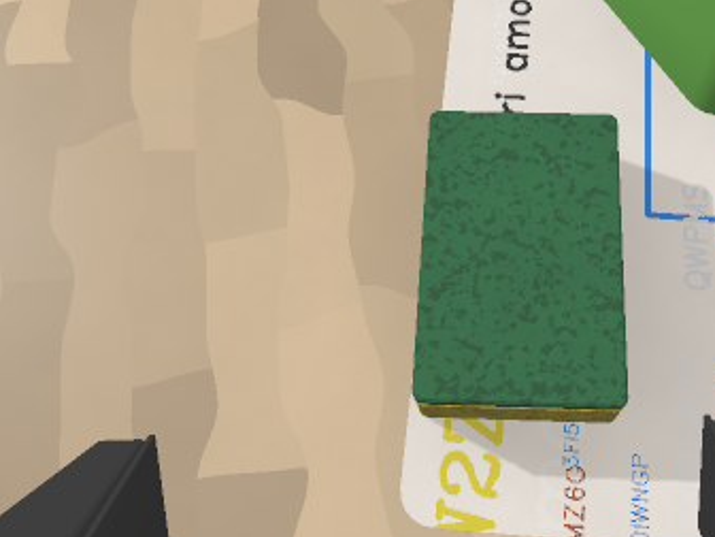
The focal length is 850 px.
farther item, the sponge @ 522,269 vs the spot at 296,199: spot at 296,199
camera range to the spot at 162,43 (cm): 40
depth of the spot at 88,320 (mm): 359
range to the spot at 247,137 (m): 0.38
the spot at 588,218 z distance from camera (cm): 31
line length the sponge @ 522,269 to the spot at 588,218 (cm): 3
